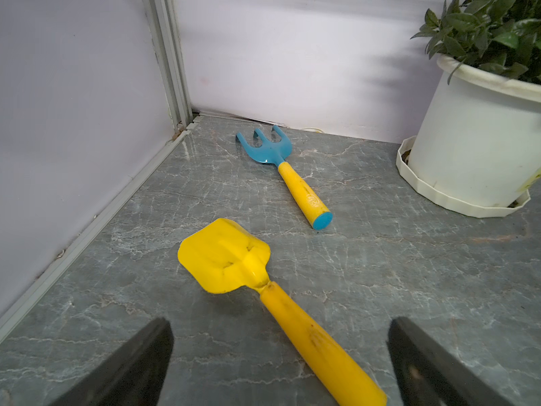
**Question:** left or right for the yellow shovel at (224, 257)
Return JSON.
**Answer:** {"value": "left"}

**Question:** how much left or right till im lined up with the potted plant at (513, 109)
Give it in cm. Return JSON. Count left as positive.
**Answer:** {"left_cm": -21.6}

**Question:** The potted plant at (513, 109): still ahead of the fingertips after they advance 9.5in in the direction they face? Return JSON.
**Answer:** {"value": false}

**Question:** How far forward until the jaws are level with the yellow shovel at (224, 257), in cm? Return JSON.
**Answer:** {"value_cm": 9.5}

